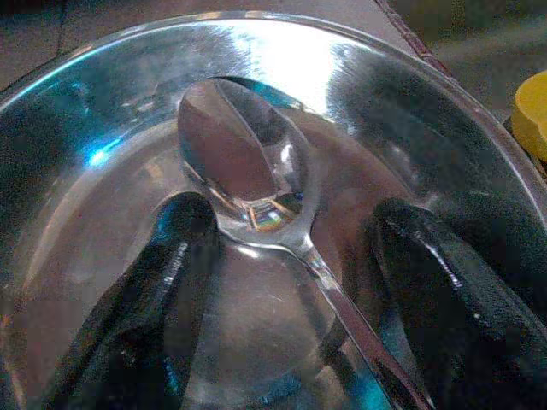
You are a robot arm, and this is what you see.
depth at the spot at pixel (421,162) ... 11.5cm.
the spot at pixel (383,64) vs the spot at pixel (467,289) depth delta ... 5.2cm.
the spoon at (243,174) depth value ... 11.0cm.
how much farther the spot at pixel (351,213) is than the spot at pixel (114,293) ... 5.0cm.
